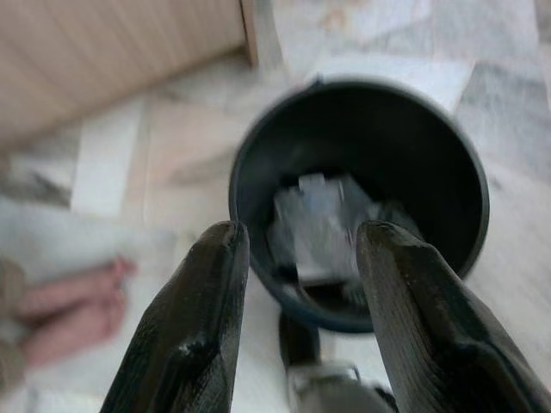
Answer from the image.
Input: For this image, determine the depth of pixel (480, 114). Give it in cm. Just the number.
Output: 72.1
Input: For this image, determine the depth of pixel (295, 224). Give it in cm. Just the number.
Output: 58.5
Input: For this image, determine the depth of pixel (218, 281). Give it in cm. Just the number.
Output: 6.7
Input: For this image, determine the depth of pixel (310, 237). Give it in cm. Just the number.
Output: 56.8
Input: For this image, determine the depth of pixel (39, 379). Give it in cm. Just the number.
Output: 60.8
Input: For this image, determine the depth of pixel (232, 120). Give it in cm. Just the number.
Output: 73.5
